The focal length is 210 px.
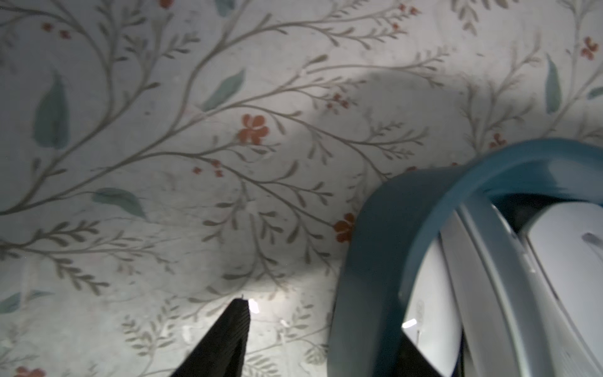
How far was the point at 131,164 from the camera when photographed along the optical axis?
0.098m

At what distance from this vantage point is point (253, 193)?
110mm

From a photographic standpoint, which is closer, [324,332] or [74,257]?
[74,257]

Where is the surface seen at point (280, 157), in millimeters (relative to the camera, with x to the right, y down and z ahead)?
(-11, -15, 112)

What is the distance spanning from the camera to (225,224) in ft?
0.358

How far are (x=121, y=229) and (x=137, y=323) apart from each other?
0.048 metres

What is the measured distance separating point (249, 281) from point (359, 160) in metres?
0.088

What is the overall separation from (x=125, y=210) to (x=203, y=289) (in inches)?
2.06

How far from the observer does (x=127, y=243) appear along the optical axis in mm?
101

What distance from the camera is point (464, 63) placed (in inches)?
4.94

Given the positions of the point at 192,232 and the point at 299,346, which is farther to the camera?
the point at 299,346

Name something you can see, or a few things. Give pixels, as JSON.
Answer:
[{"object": "white mouse", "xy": [434, 287]}]

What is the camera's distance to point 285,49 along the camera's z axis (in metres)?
0.108

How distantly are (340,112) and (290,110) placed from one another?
28mm

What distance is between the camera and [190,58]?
99 millimetres

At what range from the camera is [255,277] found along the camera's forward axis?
117 millimetres

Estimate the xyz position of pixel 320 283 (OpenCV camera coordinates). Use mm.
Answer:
(11, 53, 124)
